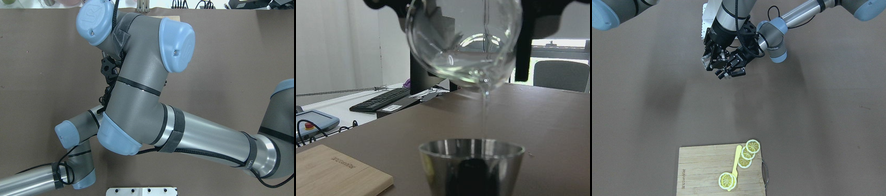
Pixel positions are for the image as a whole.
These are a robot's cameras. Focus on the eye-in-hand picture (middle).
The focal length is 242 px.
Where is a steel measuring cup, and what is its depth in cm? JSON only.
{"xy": [471, 185], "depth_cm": 9.0}
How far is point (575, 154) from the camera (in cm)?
56.6
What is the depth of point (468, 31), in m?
0.101
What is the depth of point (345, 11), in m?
2.388
